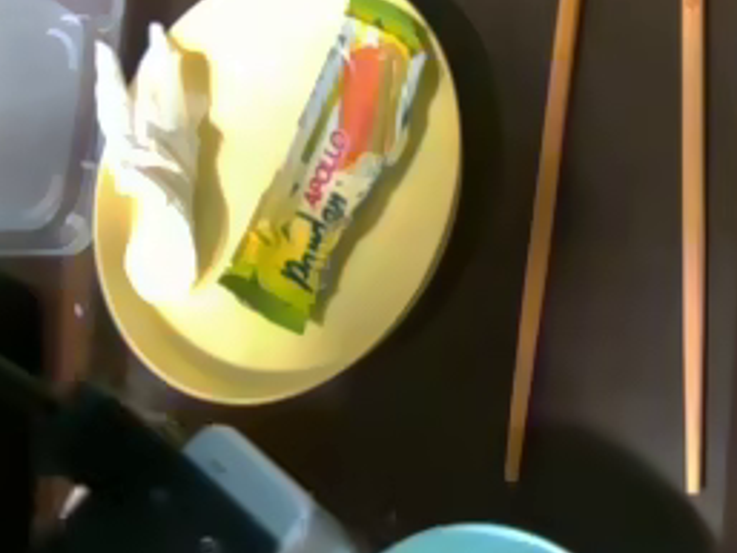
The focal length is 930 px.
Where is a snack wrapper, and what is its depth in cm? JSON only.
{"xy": [336, 179], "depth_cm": 37.6}
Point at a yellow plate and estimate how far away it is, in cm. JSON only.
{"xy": [382, 308], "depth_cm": 36.3}
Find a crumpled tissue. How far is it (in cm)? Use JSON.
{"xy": [162, 150], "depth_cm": 39.4}
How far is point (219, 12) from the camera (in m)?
0.401
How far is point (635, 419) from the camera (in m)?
0.317
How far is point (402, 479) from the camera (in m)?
0.357
